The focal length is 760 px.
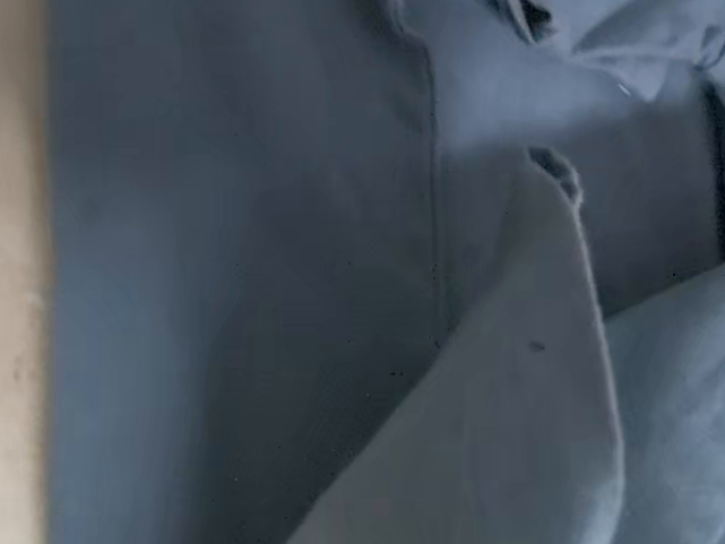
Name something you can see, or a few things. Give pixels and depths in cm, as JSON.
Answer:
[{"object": "mid-table grey shirt", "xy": [239, 9], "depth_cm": 17.0}]

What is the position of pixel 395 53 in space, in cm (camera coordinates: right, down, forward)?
(0.9, -5.0, 18.4)

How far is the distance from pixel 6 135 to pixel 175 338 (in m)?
0.05

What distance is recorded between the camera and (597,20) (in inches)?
7.92

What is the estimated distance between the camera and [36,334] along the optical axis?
169 mm

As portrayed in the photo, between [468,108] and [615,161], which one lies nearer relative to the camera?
[468,108]

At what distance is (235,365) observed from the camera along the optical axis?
183 millimetres

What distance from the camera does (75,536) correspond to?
0.18 m

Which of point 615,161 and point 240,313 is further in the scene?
point 615,161

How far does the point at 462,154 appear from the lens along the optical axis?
7.69 inches

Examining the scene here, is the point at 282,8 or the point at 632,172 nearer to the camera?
the point at 282,8

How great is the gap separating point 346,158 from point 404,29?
0.106 ft

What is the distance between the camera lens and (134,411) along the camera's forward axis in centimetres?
17.7

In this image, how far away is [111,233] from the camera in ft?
0.56

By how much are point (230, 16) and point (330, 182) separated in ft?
0.13

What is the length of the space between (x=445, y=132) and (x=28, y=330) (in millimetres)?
98

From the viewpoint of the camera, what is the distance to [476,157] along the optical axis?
0.645ft

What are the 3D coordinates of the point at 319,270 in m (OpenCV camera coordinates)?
(-0.009, -0.001, 0.186)
